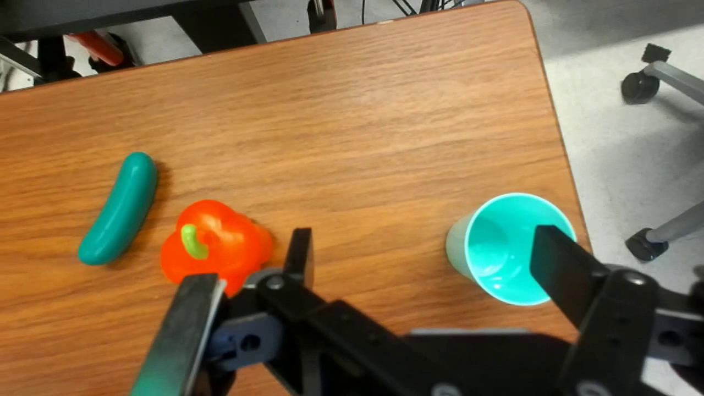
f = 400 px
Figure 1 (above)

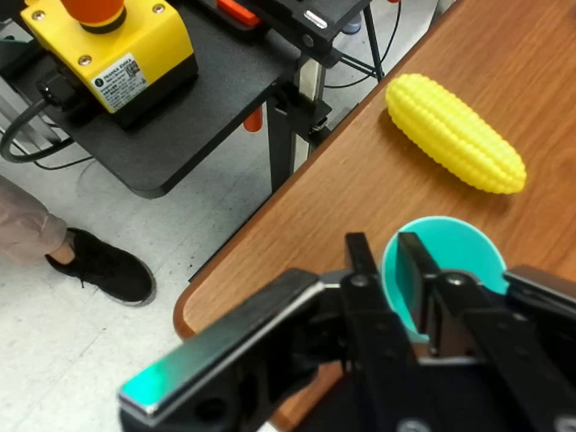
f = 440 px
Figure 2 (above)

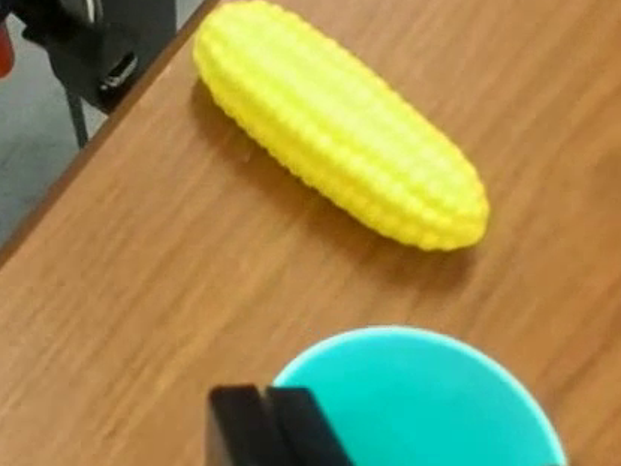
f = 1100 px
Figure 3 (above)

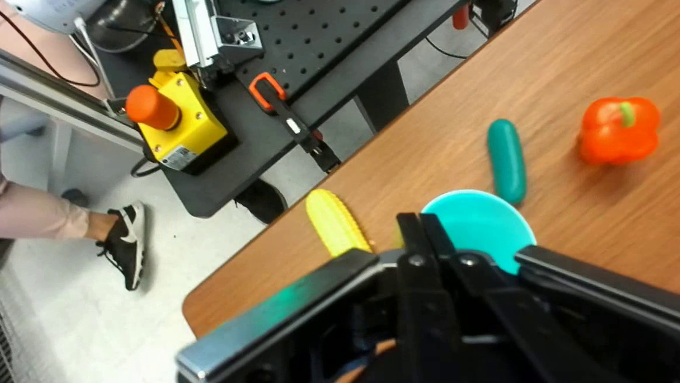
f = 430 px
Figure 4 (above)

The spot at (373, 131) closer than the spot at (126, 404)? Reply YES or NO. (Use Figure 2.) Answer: NO
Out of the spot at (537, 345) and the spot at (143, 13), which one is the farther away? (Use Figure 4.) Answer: the spot at (143, 13)
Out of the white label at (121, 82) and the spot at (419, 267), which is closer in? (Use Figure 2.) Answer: the spot at (419, 267)
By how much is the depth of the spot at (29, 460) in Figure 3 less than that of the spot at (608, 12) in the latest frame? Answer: 0.08 metres
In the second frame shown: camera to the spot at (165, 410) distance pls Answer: ~0.08 metres
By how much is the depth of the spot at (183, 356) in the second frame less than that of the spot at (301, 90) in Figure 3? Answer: 0.20 metres
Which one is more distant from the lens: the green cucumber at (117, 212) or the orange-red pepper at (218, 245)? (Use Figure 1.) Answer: the green cucumber
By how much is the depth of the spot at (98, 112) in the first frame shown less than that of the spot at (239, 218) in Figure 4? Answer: 0.98 metres
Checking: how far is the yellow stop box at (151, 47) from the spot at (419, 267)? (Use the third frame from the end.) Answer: ~0.23 metres
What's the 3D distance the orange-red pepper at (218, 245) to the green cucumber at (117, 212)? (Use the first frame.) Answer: ~0.08 metres
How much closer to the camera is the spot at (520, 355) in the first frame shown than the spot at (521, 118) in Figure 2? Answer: 0.18 metres
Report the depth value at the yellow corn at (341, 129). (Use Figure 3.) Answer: ~0.29 metres
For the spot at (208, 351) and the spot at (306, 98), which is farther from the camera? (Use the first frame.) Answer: the spot at (306, 98)
